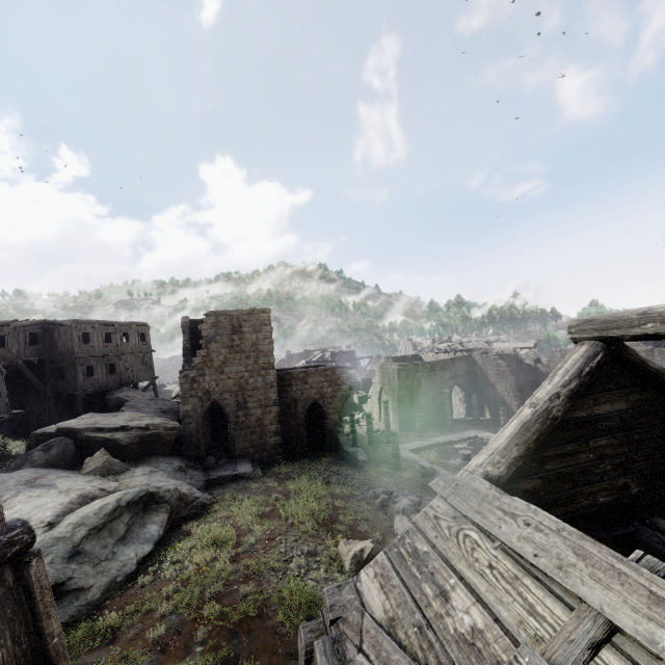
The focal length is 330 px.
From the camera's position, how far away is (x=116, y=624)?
838cm

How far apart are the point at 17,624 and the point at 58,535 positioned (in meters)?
6.85

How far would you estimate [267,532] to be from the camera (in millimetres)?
12445

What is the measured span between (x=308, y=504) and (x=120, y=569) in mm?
6548

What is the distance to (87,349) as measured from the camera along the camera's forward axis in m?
27.3

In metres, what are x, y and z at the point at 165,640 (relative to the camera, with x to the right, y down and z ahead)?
(-3.88, 7.16, 7.73)

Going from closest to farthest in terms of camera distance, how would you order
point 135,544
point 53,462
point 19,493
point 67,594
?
point 67,594, point 135,544, point 19,493, point 53,462

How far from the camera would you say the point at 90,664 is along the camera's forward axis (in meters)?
7.20

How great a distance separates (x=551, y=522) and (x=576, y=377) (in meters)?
2.45

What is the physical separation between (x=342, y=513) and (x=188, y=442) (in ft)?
37.1

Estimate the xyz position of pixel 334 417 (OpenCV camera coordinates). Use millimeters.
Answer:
(117, 6339, 24891)

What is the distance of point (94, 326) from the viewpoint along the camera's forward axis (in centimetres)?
2811

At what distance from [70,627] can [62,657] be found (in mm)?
4535

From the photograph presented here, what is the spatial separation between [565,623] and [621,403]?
12.3 feet

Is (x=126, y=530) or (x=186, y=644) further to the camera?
(x=126, y=530)

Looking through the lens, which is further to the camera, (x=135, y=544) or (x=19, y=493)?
(x=19, y=493)

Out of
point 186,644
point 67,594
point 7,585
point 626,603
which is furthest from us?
point 67,594

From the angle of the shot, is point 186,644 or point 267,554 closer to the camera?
point 186,644

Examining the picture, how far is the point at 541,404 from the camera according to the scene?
4.41 meters

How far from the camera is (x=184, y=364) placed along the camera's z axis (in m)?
23.1

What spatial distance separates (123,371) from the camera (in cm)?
3080

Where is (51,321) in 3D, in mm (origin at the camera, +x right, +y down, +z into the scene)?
(-22269, -864, 26344)

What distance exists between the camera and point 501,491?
3.44m
